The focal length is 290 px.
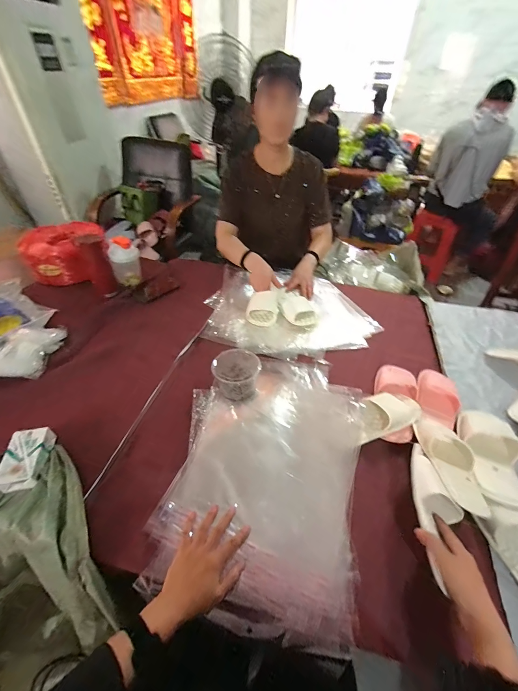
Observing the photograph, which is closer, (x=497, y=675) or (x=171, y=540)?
(x=497, y=675)

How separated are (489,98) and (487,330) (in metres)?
1.63

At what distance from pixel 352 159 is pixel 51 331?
2522 millimetres

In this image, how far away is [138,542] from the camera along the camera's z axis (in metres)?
0.50

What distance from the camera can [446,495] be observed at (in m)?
0.49

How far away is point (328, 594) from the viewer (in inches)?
17.50

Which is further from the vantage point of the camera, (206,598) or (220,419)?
(220,419)

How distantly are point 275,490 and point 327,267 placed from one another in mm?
1032

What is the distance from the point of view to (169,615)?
1.317 ft

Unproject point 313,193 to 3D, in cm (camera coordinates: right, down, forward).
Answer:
(20.5, -57.6, 110.2)

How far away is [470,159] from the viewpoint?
1628 millimetres

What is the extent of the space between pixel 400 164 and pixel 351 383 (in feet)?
6.86

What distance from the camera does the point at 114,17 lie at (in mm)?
1843

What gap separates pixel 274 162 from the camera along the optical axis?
1.02m

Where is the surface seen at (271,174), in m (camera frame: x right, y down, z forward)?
(0.043, -0.614, 1.046)

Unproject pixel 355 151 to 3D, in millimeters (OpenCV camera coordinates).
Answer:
(773, -1547, 2329)

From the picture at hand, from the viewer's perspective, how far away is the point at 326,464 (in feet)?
1.91

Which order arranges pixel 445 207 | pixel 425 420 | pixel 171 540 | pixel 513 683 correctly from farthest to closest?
pixel 445 207 > pixel 425 420 > pixel 171 540 > pixel 513 683

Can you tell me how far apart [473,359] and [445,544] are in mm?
554

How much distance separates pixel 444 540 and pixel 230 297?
2.650 ft

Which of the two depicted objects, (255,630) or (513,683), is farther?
(255,630)

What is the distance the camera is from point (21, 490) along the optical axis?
0.54 meters

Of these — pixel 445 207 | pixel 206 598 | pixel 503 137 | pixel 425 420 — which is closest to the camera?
pixel 206 598
